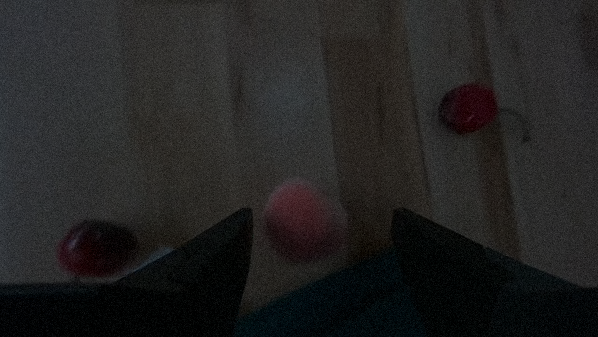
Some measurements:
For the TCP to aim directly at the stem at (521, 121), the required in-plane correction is 10.3 cm to the right and 2.7 cm up.
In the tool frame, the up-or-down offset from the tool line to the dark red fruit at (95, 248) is 0.6 cm down.
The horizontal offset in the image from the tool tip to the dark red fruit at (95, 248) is 8.2 cm to the left.
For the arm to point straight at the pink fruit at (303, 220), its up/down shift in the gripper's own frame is 0.2 cm up.
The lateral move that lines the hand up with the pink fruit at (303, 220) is 0.9 cm to the left.
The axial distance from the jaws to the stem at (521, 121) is 5.8 cm.
